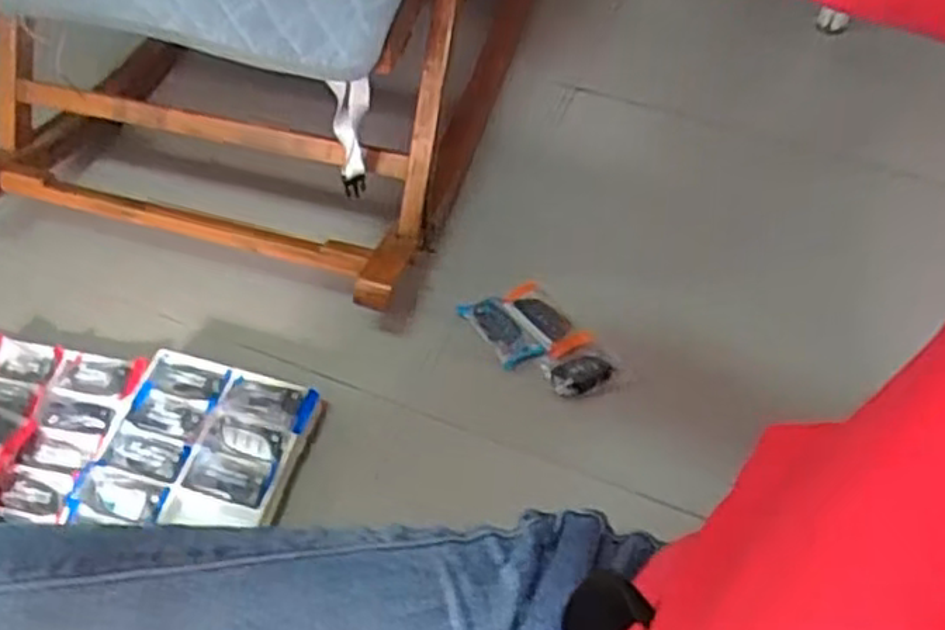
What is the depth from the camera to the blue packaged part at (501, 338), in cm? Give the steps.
Edge pixels: (456, 307), (545, 353)
Real span across the line of sight ~ 10.8 cm
Span in pixels = sqrt((545 - 456)**2 + (353 - 307)**2) = 100 px
Focal length ~ 880 px
Distance = focal length * real span / span in pixels = 880 * 10.8 / 100 = 95.0 cm
